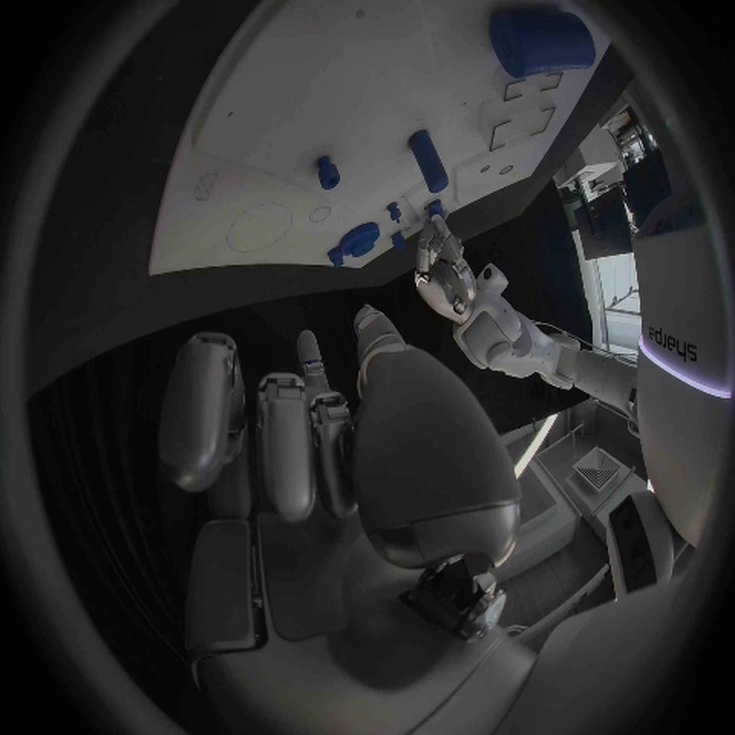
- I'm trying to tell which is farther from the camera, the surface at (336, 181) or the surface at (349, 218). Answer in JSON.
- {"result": "surface at (349, 218)"}
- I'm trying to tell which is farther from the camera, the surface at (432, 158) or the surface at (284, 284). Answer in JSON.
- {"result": "surface at (284, 284)"}
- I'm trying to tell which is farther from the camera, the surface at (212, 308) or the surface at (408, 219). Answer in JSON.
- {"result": "surface at (408, 219)"}
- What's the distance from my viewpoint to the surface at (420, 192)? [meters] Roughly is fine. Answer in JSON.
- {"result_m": 0.21}
